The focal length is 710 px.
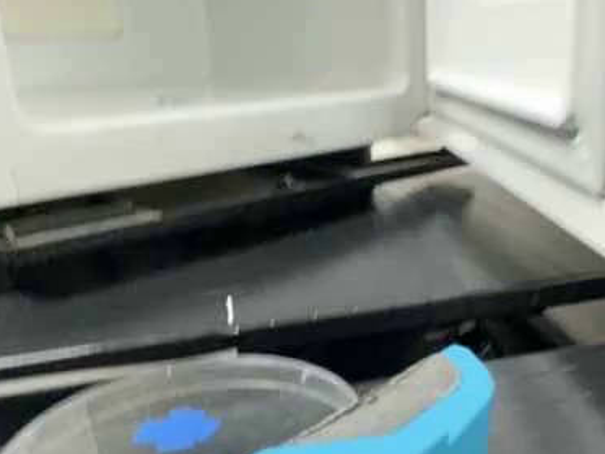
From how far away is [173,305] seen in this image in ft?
1.07

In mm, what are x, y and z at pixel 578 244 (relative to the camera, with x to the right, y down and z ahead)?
(141, 9, 351)

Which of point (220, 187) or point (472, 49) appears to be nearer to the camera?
point (472, 49)

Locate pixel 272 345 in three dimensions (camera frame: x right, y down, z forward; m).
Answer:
(-0.012, 0.049, 0.294)

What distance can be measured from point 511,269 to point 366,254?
8.0cm

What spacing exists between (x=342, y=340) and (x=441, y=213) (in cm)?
16.1

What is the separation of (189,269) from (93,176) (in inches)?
2.83

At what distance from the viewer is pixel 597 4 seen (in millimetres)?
237

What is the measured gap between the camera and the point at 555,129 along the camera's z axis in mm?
276

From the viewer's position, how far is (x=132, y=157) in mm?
405

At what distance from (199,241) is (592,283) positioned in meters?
0.22

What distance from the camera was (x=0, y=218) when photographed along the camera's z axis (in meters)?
0.38

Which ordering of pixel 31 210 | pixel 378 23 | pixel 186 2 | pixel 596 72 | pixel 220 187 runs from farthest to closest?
pixel 186 2
pixel 378 23
pixel 220 187
pixel 31 210
pixel 596 72

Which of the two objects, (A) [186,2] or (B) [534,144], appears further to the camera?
(A) [186,2]

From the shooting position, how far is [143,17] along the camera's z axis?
2.284ft

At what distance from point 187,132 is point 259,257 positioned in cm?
9.1

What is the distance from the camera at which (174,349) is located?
29.0 cm

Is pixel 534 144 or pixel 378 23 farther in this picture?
pixel 378 23

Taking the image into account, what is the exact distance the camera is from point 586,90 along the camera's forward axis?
0.25m

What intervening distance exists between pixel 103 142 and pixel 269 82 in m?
0.29

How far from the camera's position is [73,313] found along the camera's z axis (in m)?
0.33

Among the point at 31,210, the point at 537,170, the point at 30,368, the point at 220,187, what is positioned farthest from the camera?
the point at 220,187

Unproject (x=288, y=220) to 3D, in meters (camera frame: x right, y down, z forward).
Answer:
(-0.008, -0.004, 0.451)
